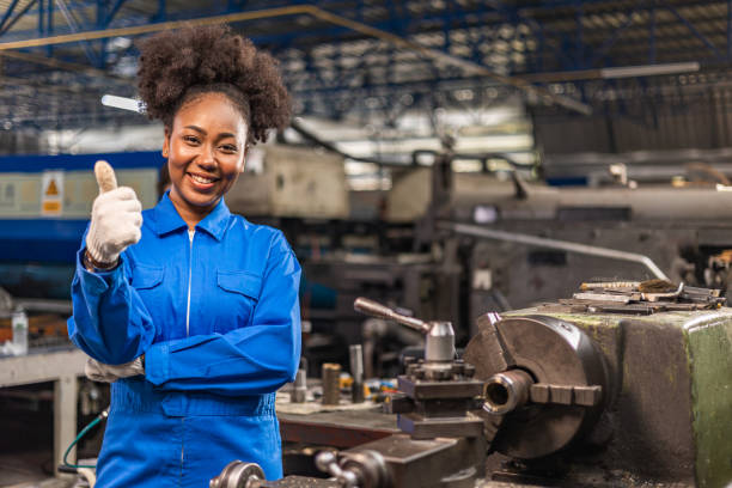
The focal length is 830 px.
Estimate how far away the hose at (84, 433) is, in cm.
243.6
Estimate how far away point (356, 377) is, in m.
2.748
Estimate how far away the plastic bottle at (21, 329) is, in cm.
366.8
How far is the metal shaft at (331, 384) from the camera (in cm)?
271.7
